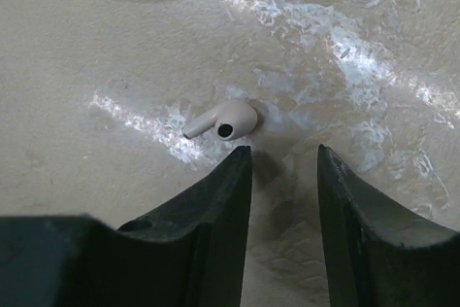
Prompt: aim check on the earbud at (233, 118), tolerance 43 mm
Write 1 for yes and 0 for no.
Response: 1

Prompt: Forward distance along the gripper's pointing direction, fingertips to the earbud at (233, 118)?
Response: It's 0.9 cm.

